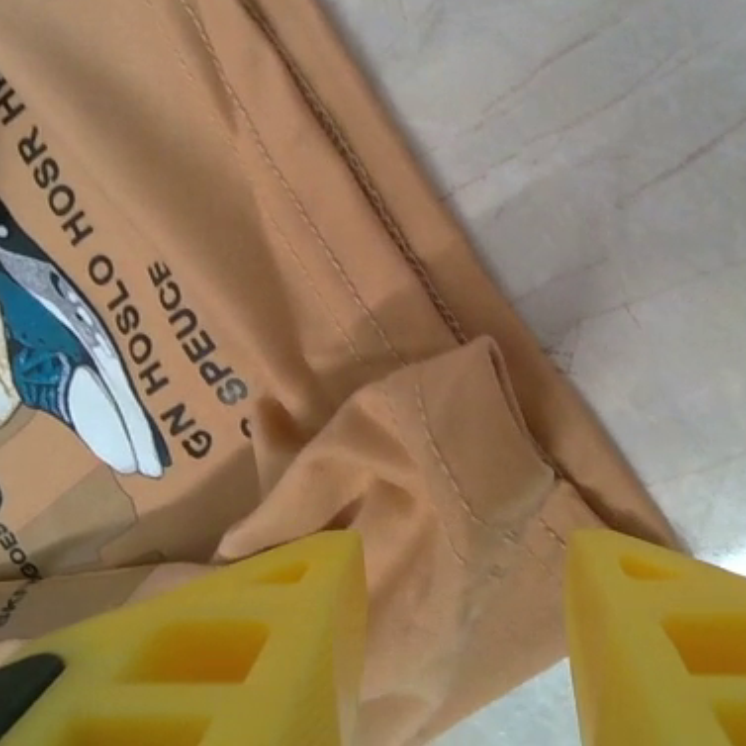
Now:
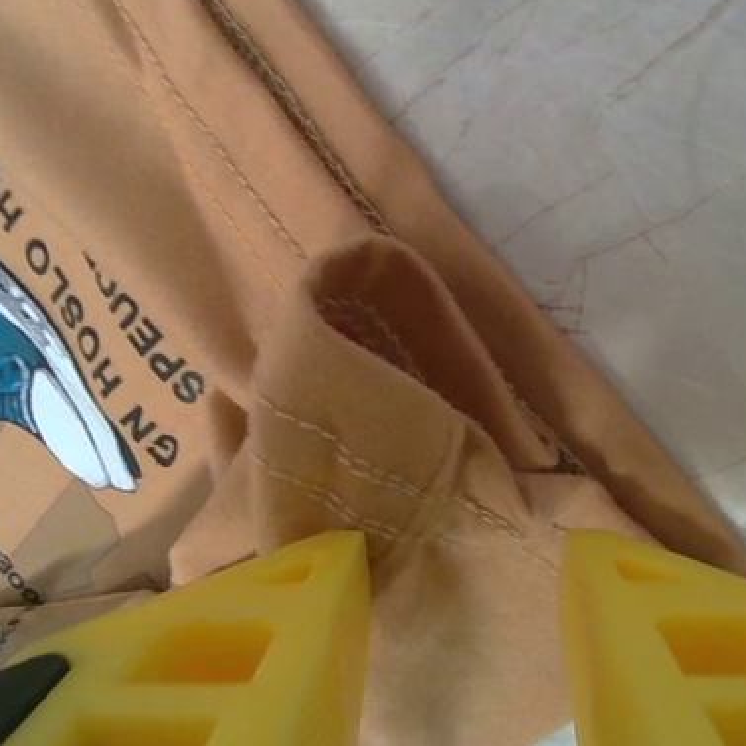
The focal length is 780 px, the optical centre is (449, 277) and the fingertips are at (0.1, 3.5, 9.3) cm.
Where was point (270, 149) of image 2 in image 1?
[341, 209]
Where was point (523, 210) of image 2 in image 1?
[537, 278]
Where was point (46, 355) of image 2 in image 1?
[93, 354]
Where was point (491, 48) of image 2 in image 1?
[526, 158]
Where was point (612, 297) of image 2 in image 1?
[597, 348]
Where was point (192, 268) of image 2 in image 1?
[260, 295]
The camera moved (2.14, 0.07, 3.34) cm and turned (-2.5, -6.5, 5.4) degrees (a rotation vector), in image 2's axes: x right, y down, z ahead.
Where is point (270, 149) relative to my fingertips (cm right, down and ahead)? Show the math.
In image 1: (341, 209)
Lens distortion: small
With the camera's turn undone = (341, 209) rotated by (2.5, 6.5, -5.4) degrees = (422, 182)
Shift in x = 422 - 270 = 152 px
Pixels from centre = 422 - 449 = -27 px
Depth = (focal length * move right - pixels from centre * move ahead) / shift = (780 * 2.14 - (-27) * 3.34) / 152 = (1669.2 - (-90.18)) / 152 = 1759.38 / 152 = 11.6 cm
Right of the camera = (x - centre x) * depth / focal length = (270 - 449) * 11.6 / 780 = -2.7 cm
Down from the camera = (y - centre y) * depth / focal length = (149 - 277) * 11.6 / 780 = -1.9 cm
Offset = (right, down, depth) - fingertips = (-2.7, -1.9, 11.6) - (0.1, 3.5, 9.3) = (-2.8, -5.4, 2.3) cm
Between the fingers? no
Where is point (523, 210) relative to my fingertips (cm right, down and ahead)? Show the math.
In image 1: (537, 278)
Lens distortion: small
With the camera's turn undone = (537, 278) rotated by (2.5, 6.5, -5.4) degrees = (626, 231)
Shift in x = 626 - 523 = 103 px
Pixels from centre = 626 - 449 = 177 px
Depth = (focal length * move right - pixels from centre * move ahead) / shift = (780 * 2.14 - 177 * 3.34) / 103 = (1669.2 - 591.18) / 103 = 1078.02 / 103 = 10.5 cm
Right of the camera = (x - centre x) * depth / focal length = (523 - 449) * 10.5 / 780 = 1.0 cm
Down from the camera = (y - centre y) * depth / focal length = (210 - 277) * 10.5 / 780 = -0.9 cm
Offset = (right, down, depth) - fingertips = (1.0, -0.9, 10.5) - (0.1, 3.5, 9.3) = (0.9, -4.4, 1.2) cm
Between the fingers? no
